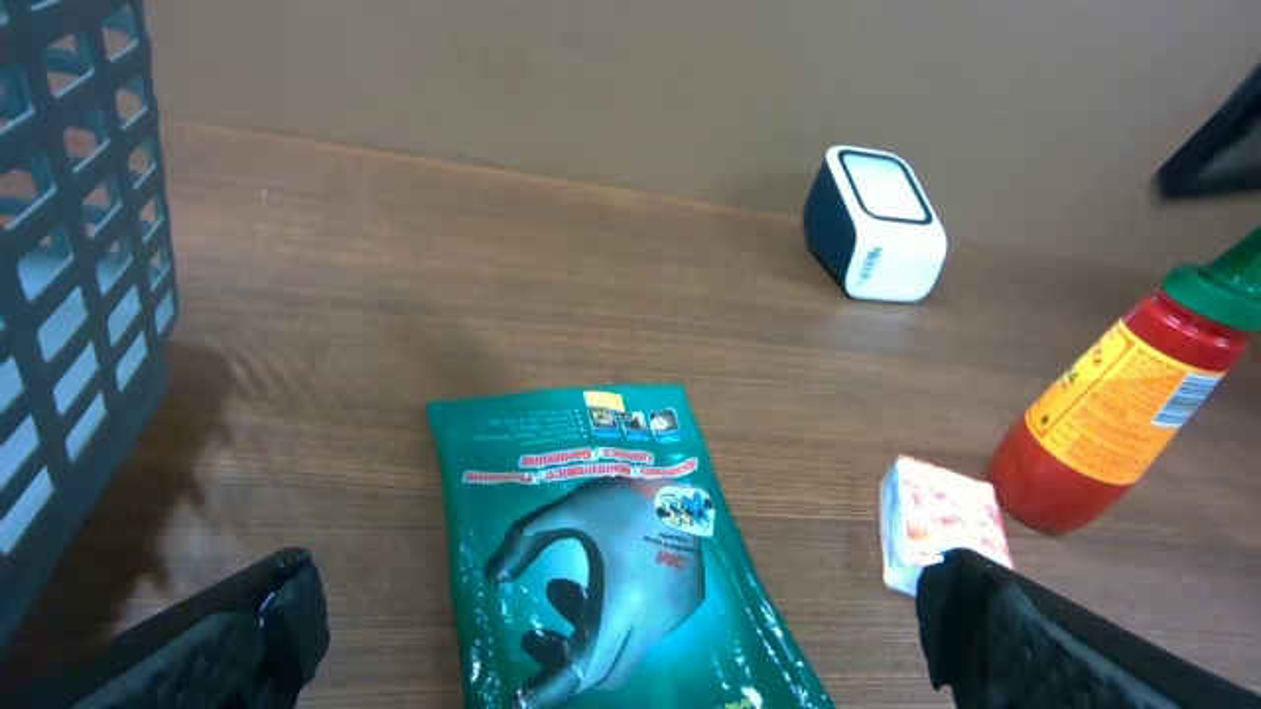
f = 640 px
Which side of the printed label at (1106, 420) needs a block so the green glove package at (615, 613) can't slide sideways into it, right or left, from the camera's view? Answer: left
With x counting up from the image's left edge, would assigning the white barcode scanner at (873, 227)'s x to the printed label at (1106, 420) by mistake give an x that is too large or too small? Answer: too small
To bring the camera into contact with one of the printed label at (1106, 420) or the white barcode scanner at (873, 227), which needs less travel? Answer: the printed label
The arm sets a ruler down so it separates the green glove package at (615, 613) from the white barcode scanner at (873, 227). Which side of the ruler is the green glove package at (615, 613) on in the image, right or left? Answer: left
